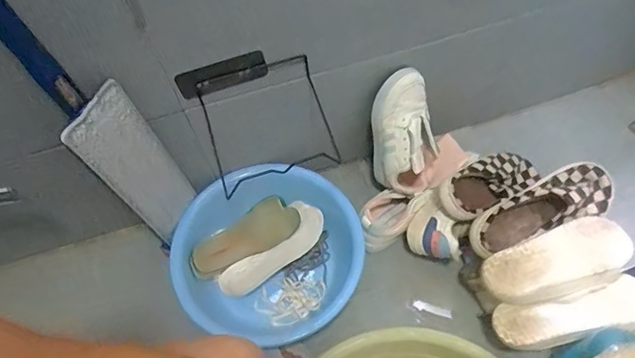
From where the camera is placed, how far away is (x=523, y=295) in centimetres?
70.7

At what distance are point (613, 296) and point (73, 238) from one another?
92.9 centimetres

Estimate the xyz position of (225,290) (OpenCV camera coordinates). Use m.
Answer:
(-0.168, 0.202, 0.845)

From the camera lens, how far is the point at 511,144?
3.449 feet

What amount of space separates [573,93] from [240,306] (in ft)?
2.718

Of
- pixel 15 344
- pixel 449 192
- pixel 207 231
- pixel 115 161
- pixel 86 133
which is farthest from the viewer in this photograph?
pixel 207 231

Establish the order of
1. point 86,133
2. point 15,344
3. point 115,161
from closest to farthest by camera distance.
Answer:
point 15,344
point 86,133
point 115,161

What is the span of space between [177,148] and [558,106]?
808 mm

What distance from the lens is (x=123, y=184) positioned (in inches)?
27.56

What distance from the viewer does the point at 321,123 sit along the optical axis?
848 millimetres

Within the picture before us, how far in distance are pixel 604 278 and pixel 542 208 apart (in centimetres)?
14.5

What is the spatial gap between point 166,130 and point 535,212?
63.7cm

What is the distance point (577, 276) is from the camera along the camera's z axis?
0.711 metres

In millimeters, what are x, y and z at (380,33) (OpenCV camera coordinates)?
(102, -237, 754)

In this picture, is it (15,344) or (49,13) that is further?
(49,13)

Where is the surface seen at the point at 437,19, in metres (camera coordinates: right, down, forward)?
(0.199, -0.266, 0.771)

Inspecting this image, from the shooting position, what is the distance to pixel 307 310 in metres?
0.826

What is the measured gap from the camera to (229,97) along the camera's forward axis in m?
0.733

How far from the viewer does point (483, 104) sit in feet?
3.256

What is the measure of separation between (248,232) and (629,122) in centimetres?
82.9

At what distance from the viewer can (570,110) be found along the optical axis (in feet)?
3.325

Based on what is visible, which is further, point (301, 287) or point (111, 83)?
point (301, 287)

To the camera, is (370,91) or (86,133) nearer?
(86,133)
